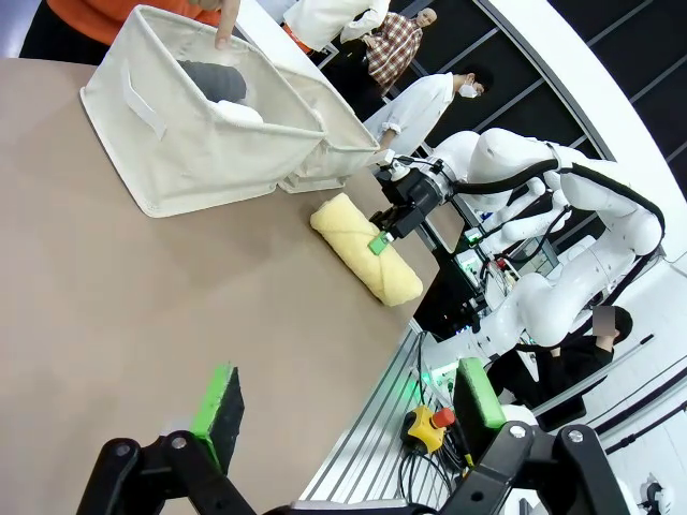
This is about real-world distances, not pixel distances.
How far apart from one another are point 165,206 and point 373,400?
55.4cm

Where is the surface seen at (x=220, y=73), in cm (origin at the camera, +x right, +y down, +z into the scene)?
(-17.3, -27.3, 49.3)

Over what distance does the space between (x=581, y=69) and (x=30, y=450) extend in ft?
15.09

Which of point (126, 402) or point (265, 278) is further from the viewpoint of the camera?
point (265, 278)

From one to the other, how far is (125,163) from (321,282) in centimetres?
31.9

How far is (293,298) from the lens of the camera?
49.4cm

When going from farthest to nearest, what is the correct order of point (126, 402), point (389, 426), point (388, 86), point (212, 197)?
1. point (388, 86)
2. point (389, 426)
3. point (212, 197)
4. point (126, 402)

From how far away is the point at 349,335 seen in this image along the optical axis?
0.55 meters

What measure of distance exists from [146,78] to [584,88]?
430.5 centimetres

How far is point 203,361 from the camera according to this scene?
0.33 metres

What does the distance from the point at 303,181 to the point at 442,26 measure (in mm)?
4265

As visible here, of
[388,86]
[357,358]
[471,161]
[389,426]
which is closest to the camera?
[357,358]

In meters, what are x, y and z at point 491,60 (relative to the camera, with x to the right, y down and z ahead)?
(1.663, -2.262, 3.694)

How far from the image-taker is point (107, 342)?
0.867 ft

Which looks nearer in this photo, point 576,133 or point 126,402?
point 126,402

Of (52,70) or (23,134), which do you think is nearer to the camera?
(23,134)

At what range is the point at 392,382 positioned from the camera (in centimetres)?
84.4

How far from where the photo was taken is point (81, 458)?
0.638 feet

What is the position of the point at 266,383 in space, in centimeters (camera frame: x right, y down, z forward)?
(-7.5, 12.1, 37.5)

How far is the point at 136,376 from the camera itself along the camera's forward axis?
26.9cm

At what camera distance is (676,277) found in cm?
289.8

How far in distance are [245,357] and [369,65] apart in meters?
2.98

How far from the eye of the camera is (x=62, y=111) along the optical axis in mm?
342
